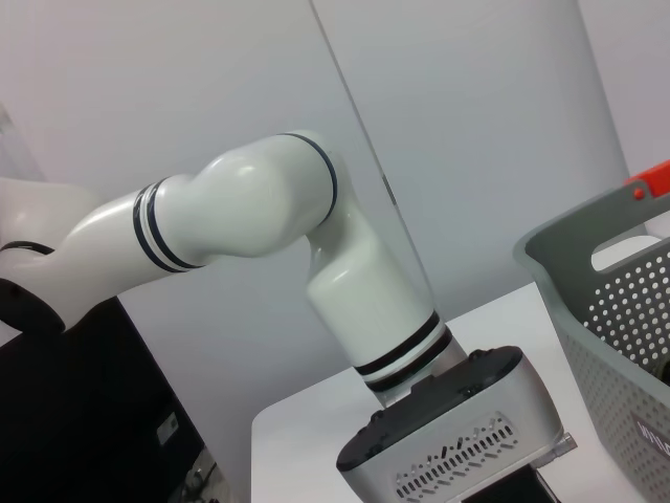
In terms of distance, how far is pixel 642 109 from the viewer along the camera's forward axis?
780mm

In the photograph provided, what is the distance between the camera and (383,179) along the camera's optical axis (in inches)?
34.48

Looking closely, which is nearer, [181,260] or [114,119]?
[181,260]

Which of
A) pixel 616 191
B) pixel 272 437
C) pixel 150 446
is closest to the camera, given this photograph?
pixel 616 191

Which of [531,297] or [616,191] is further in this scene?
[531,297]

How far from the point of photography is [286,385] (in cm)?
94.9

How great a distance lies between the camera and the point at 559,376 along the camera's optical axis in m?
0.657

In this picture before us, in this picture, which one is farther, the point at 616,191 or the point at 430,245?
the point at 430,245

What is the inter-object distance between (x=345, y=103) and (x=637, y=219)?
41.8cm

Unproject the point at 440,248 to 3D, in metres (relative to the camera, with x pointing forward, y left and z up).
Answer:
(0.915, -0.143, 0.009)

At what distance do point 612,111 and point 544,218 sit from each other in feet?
0.544

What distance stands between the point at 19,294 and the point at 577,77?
71.0cm

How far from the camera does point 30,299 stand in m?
0.441

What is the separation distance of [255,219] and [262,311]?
0.547m

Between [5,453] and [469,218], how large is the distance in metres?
0.669

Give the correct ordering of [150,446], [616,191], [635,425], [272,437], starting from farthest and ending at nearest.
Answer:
[150,446] → [272,437] → [616,191] → [635,425]

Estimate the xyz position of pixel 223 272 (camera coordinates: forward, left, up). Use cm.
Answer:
(89.3, 16.6, -2.5)

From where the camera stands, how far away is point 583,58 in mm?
827

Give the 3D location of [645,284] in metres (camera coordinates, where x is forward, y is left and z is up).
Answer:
(0.551, -0.262, -0.025)

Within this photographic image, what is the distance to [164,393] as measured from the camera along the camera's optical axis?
1.020m

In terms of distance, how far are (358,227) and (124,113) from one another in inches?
20.16

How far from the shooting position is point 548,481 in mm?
536

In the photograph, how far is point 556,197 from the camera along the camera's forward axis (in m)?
0.896
